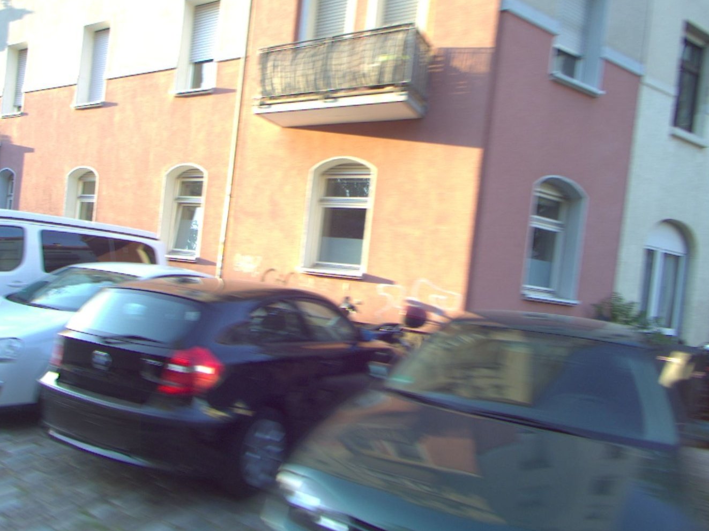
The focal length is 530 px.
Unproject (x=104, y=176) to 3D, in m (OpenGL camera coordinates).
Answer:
(-6.14, 2.10, -12.67)

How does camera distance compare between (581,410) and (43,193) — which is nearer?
(581,410)

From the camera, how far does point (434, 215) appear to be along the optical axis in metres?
8.59

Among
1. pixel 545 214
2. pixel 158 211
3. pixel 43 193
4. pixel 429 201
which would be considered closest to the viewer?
pixel 429 201

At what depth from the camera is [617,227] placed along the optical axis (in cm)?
1014

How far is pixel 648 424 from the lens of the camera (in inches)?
106

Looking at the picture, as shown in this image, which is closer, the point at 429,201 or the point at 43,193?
the point at 429,201

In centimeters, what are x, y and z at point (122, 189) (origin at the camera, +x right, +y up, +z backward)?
(-555, 176, -1234)

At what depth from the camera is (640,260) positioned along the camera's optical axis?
423 inches

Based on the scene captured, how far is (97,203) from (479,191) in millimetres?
9342

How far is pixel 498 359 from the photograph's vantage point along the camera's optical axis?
3.05m

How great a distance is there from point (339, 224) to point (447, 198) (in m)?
4.97

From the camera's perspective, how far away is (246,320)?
11.9 feet

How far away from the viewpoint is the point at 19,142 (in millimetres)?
14575

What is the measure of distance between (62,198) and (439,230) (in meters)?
10.3

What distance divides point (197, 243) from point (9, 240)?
5.41m

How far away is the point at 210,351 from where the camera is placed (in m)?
3.27

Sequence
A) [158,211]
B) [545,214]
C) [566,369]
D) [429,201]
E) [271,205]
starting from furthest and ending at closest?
[158,211] → [545,214] → [271,205] → [429,201] → [566,369]

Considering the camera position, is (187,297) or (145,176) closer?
(187,297)

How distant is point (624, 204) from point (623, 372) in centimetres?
821

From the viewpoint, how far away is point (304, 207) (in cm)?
973

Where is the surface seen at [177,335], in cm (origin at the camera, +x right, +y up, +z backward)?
(-123, -46, -355)

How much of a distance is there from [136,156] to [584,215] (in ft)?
31.5
